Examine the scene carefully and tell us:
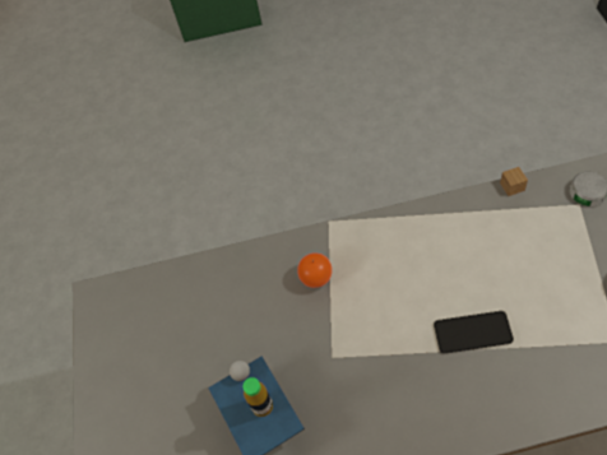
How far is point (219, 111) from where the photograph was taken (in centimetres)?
293.0

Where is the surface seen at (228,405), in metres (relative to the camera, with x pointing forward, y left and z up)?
(1.319, 0.147, -0.353)

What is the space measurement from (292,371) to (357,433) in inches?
7.52

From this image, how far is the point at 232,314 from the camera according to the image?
4.945 ft

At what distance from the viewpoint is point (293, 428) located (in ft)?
4.19

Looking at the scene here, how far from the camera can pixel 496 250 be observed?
1.51 m

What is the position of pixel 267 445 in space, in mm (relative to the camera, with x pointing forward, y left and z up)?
(1268, 69, -415)

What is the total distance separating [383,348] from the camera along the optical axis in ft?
4.65

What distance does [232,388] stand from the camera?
4.389 feet

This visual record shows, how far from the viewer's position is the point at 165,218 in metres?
2.65

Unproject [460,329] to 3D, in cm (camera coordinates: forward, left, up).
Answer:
(141.0, -33.9, -21.9)

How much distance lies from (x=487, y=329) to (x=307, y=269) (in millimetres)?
409

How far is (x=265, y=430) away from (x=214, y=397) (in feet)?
0.41

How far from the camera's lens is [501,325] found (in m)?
1.40

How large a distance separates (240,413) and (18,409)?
1.32 metres

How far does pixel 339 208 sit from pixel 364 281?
42.56 inches

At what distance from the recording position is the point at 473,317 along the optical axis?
1.42 m

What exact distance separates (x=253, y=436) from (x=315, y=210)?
138.9 cm
